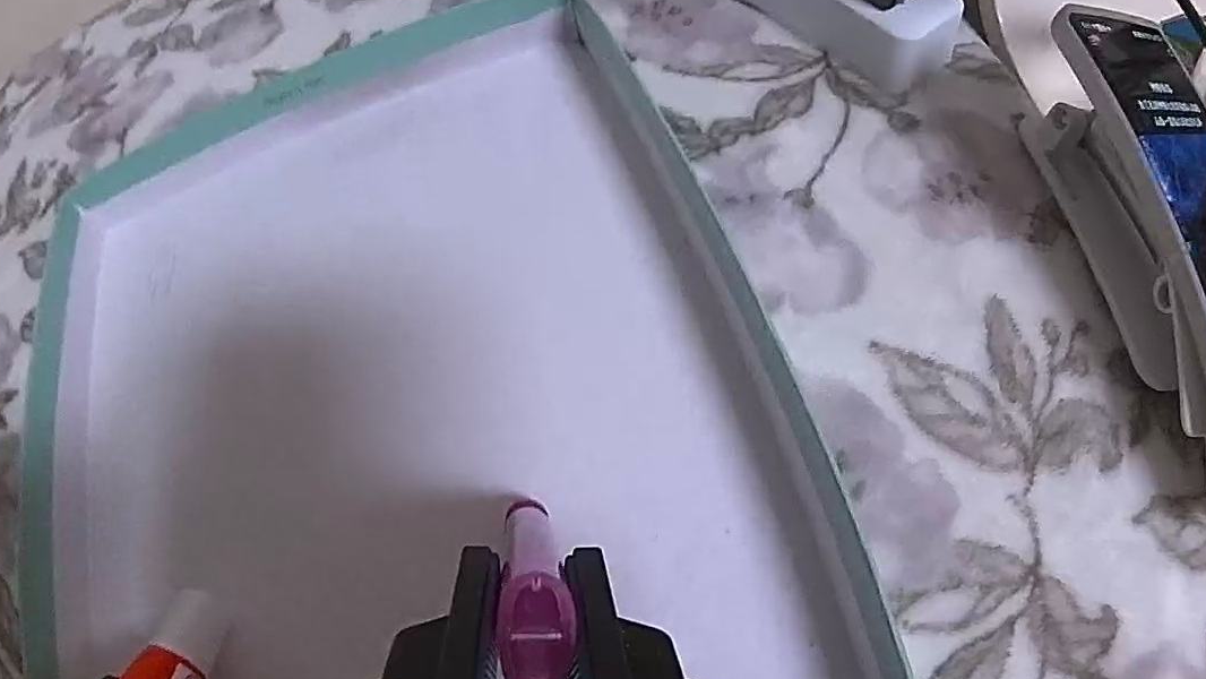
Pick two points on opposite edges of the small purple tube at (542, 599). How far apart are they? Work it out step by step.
True span ≈ 1.2 cm
Edges: (499, 596), (573, 602)
Span in pixels = √((573 - 499)² + (602 - 596)²) = 74 px
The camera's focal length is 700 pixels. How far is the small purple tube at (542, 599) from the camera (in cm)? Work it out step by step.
Depth = focal length · true span / span in pixels = 700 · 1.2 / 74 = 11.4 cm
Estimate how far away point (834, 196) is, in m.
0.202
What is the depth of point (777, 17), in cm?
23.8
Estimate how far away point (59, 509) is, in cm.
19.9
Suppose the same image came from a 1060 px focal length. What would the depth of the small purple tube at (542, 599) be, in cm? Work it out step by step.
Depth = focal length · true span / span in pixels = 1060 · 1.2 / 74 = 17.2 cm
